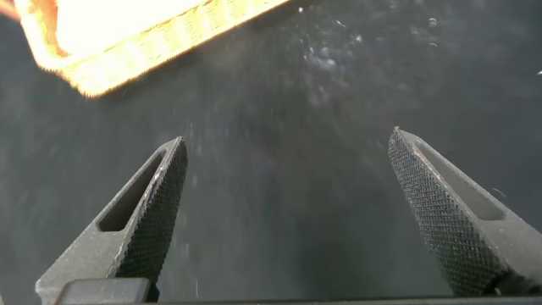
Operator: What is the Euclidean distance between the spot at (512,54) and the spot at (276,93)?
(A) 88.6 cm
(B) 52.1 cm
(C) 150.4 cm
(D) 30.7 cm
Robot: D
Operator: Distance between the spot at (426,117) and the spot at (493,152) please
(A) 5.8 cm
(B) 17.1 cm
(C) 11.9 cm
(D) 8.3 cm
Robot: D
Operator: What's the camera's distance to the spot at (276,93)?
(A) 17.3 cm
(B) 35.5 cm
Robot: B
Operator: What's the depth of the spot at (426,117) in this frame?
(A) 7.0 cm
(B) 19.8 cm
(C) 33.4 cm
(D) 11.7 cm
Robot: C
